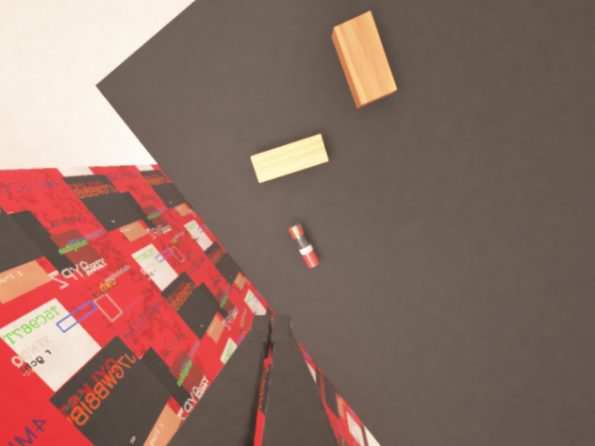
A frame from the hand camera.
Question: Where along the depth axis is the battery at <304, 245>, counting from the camera, in cm? Return JSON.
Answer: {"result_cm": 44.6}

Question: whats closer to the camera the spot at pixel <566, 214> or the spot at pixel <143, 307>
Return JSON.
Answer: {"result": "spot at pixel <566, 214>"}

Question: Estimate depth: the spot at pixel <305, 203>. Report lengths in cm. Return JSON.
Answer: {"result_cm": 45.3}

Question: Measure how far the spot at pixel <143, 307> and the block at <289, 158> are from each other. Report lengths in cm. Return JSON.
Answer: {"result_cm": 37.9}

Question: ok so the spot at pixel <29, 71> and the spot at pixel <375, 181>, which one is further away from the camera in this shot
Return JSON.
Answer: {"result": "spot at pixel <29, 71>"}

Question: does the block at <289, 158> sit further than 90 cm away from the lens
Return JSON.
Answer: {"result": false}

Question: What's the 3D distance the battery at <304, 245> to the spot at pixel <305, 203>, in cm? Return JSON.
Answer: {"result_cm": 6.1}

